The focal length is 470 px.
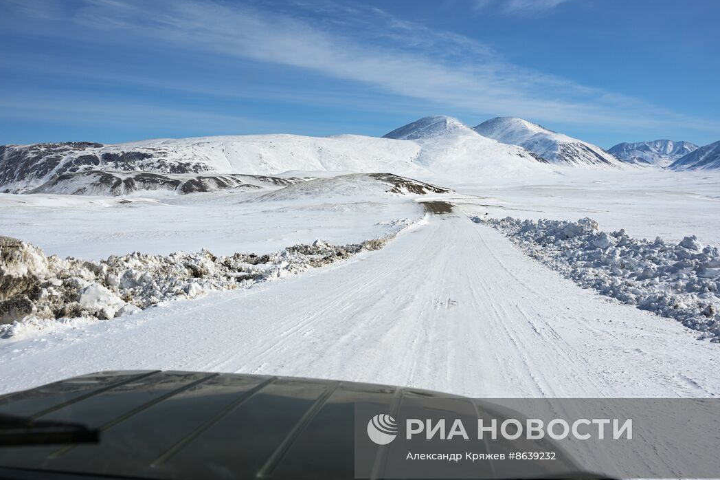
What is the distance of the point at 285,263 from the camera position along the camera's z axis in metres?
14.7

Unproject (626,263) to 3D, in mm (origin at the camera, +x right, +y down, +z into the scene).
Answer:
(7392, 633, 13143)

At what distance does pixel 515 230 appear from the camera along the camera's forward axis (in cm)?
2771

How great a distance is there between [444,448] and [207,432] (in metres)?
1.10

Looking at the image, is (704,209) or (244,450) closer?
(244,450)

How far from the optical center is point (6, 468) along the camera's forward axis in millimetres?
1722

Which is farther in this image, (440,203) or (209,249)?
(440,203)

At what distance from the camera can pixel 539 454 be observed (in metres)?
2.30

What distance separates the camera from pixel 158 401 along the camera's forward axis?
8.31ft

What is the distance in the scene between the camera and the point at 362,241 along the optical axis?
2598 cm

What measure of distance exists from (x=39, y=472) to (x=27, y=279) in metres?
8.88

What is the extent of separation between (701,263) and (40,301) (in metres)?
14.1

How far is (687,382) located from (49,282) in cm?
1019

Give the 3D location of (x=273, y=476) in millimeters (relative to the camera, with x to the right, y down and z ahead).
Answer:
(-328, 899, 1802)

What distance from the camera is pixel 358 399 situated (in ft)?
9.03

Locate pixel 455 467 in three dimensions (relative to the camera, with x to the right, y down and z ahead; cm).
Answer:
(41, 98, 205)

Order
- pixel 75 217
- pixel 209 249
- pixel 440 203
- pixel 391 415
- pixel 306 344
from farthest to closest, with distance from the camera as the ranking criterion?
1. pixel 440 203
2. pixel 75 217
3. pixel 209 249
4. pixel 306 344
5. pixel 391 415

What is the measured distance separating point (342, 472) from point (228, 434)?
59 centimetres

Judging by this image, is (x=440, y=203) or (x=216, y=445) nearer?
(x=216, y=445)

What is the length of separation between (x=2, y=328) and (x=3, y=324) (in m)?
0.46

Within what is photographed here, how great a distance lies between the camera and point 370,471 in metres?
1.93

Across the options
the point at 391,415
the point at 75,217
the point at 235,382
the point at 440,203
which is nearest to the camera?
the point at 391,415

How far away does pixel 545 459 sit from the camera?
2.27m
